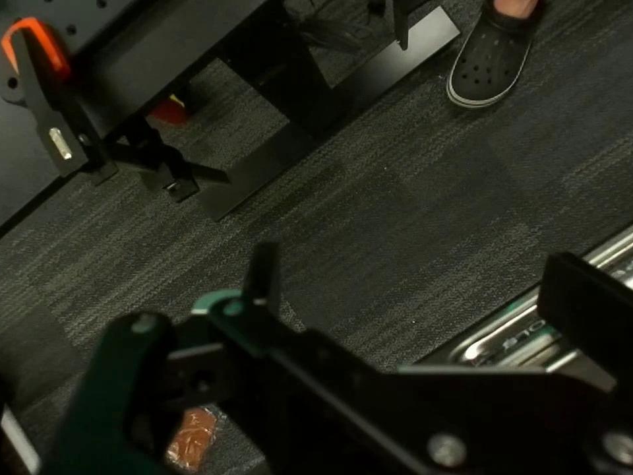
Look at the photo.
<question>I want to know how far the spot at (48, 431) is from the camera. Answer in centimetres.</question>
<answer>123.0cm</answer>
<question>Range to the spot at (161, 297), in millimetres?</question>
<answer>1156mm</answer>
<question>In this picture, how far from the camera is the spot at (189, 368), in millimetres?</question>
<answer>110mm</answer>
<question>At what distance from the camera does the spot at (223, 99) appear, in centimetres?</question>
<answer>109.5cm</answer>
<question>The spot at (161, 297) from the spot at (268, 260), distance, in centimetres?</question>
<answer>108.3cm</answer>
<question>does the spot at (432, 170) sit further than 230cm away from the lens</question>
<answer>no</answer>
